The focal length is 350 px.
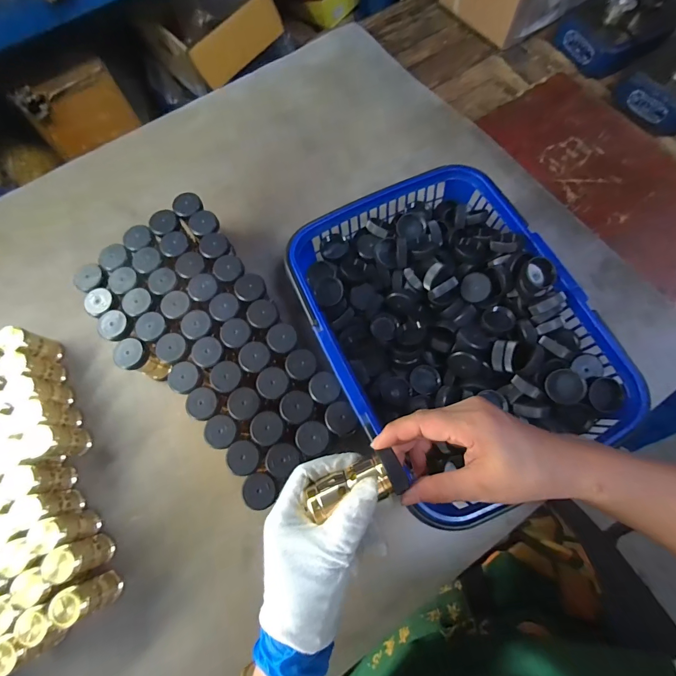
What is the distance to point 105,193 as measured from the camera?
52.0cm

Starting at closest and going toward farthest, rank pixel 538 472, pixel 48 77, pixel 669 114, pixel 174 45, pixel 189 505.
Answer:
pixel 538 472 → pixel 189 505 → pixel 669 114 → pixel 48 77 → pixel 174 45

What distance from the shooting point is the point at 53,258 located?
0.512 metres

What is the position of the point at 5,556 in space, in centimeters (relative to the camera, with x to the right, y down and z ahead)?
(-32.1, 21.3, 34.5)

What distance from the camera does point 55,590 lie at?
334 mm

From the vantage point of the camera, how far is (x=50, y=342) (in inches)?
17.73

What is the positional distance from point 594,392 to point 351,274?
285 mm

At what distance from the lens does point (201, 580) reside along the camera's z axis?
384mm

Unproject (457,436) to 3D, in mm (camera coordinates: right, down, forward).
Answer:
(80, 66, 232)

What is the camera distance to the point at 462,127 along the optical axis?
0.551 metres

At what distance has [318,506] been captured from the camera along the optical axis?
241 millimetres

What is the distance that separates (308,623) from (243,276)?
327 millimetres

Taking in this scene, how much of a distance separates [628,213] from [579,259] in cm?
11.3

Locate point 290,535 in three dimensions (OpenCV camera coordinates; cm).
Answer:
(-3.2, 13.5, 23.7)

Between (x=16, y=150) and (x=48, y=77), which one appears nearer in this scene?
(x=48, y=77)

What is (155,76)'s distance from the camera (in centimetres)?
111.1

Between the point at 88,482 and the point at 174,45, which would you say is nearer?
the point at 88,482

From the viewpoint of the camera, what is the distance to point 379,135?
0.542 metres

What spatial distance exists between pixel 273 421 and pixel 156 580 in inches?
8.82

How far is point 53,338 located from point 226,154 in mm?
355

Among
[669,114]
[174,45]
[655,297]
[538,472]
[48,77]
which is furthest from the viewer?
[174,45]

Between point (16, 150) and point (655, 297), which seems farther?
point (16, 150)

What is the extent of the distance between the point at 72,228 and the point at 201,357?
0.324 metres
